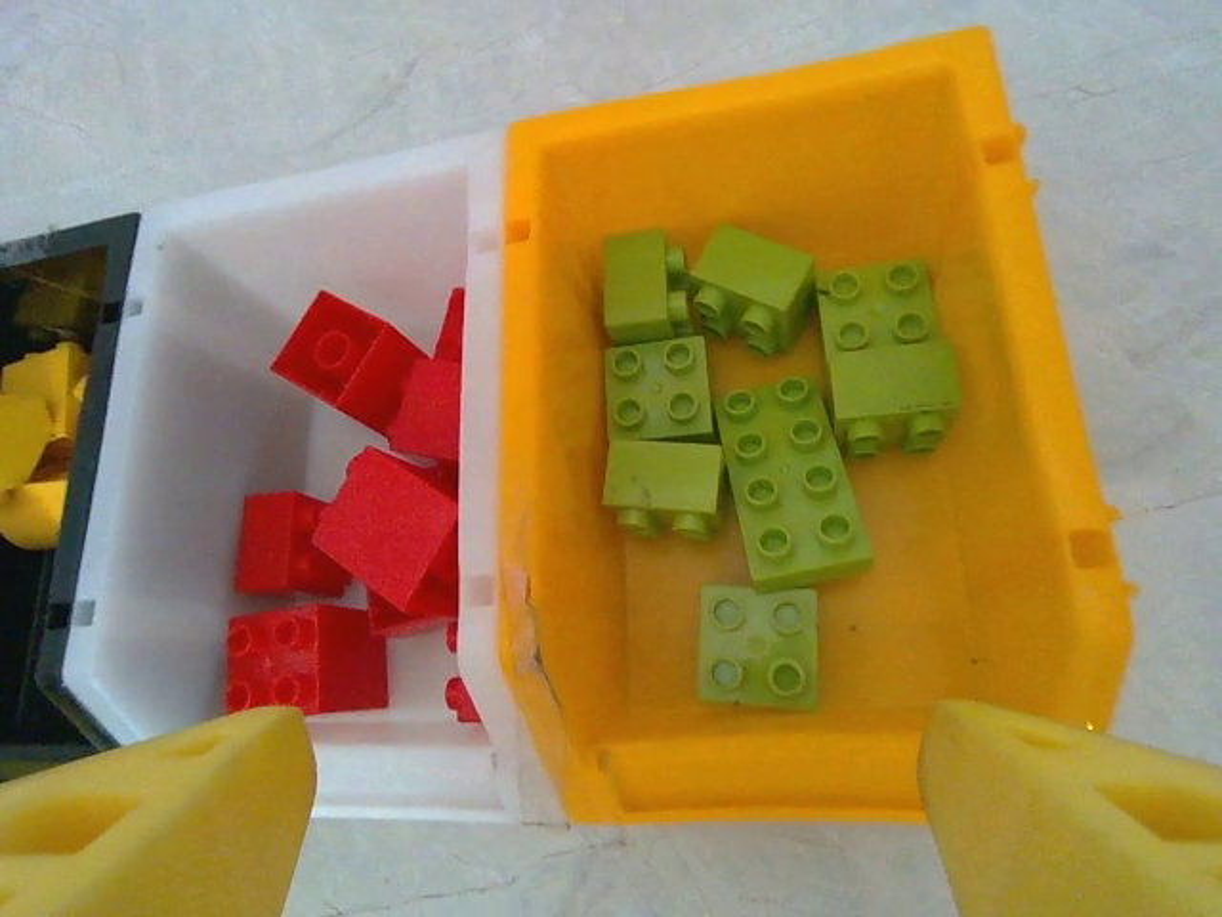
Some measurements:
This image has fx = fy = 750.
Input: Along a one-metre shelf, which could you line up fewer of, end to end: the green lego at (x=757, y=639) or the orange-yellow bin at (x=881, y=153)?
Output: the orange-yellow bin
Input: Which side of the frame, right or left, is free of the green brick at (x=804, y=530)?
Output: left
